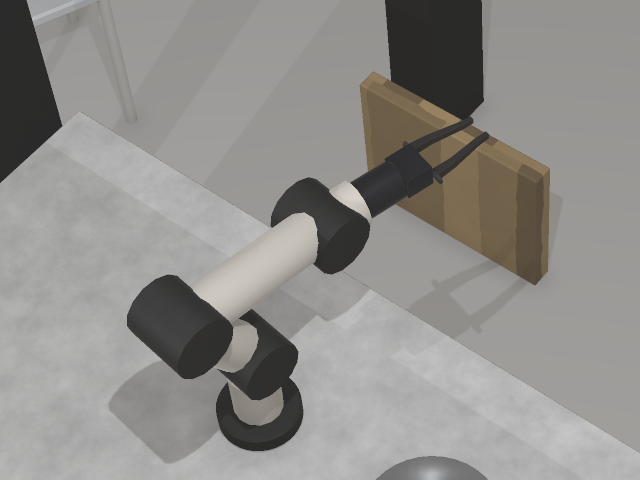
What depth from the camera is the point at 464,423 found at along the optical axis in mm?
3145

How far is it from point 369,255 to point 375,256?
14mm

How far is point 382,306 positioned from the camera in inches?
129.68

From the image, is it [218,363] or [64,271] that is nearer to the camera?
[218,363]

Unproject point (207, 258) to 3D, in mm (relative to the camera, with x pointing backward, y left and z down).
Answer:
(-3383, 193, 32)

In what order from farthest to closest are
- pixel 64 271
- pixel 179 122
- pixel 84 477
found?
pixel 179 122
pixel 64 271
pixel 84 477

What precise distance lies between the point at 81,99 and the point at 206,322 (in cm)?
209.6

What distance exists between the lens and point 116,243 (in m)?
3.42

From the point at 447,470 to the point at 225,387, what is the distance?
0.39 meters

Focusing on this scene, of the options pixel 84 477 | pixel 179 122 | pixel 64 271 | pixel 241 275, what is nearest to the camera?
pixel 241 275

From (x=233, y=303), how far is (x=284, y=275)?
0.12m

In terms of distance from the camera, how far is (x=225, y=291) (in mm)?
2870

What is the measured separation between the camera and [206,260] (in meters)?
3.38

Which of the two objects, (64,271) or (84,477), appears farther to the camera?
(64,271)

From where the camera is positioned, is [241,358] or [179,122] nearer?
[241,358]

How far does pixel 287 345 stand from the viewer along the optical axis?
2.99m

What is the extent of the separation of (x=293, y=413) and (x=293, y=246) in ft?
1.04

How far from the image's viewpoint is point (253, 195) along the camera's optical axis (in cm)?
457.2

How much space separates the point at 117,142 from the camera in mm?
3557

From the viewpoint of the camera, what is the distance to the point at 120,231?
3434 mm

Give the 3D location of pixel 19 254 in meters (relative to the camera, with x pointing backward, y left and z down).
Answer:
(-3.421, 0.522, 0.025)

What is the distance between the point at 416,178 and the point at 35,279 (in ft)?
2.39

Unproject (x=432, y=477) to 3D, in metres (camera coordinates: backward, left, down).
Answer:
(-3.079, -0.176, 0.371)
